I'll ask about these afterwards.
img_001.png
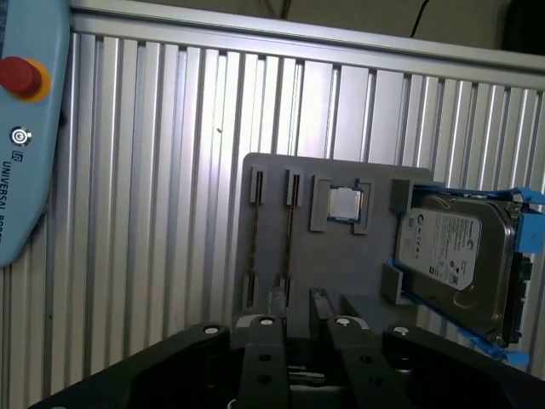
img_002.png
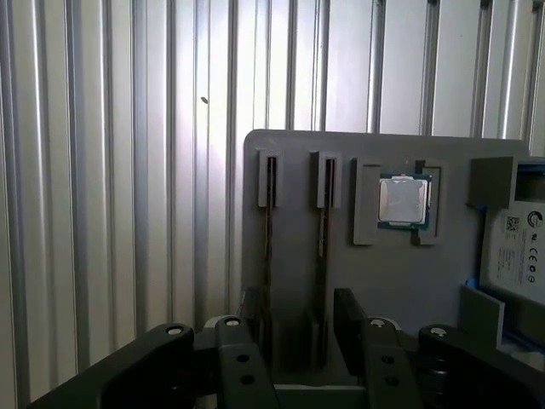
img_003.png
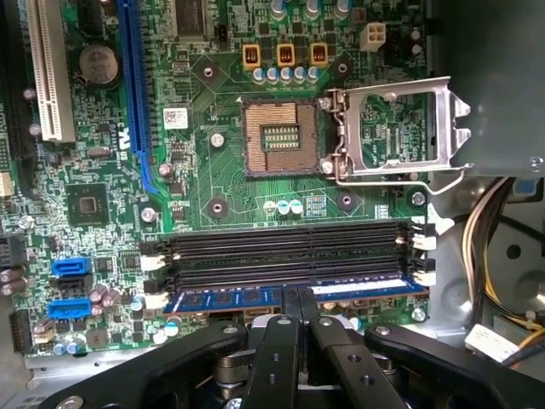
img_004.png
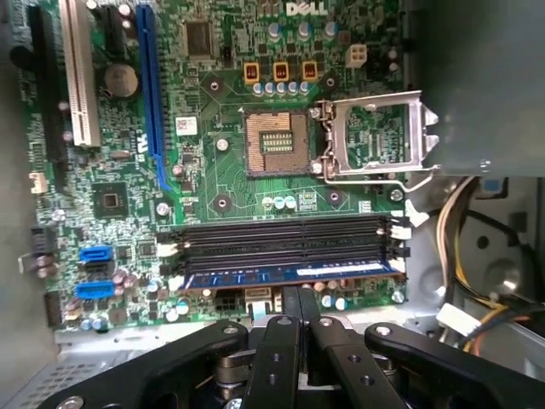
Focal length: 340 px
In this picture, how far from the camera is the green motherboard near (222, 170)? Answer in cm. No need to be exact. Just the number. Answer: 22
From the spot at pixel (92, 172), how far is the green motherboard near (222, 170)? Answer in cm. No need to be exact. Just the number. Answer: 8
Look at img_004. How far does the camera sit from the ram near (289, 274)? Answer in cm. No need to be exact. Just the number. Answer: 21
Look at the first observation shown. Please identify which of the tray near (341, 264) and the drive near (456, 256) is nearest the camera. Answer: drive
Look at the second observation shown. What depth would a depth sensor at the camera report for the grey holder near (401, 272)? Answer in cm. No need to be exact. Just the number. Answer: 24
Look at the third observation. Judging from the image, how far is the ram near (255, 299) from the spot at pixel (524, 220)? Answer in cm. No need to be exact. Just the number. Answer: 18
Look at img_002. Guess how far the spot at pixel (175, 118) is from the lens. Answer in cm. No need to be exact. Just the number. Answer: 22
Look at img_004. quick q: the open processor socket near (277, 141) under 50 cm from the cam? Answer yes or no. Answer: Yes
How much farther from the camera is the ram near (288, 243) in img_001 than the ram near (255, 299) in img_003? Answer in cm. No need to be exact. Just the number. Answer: 18
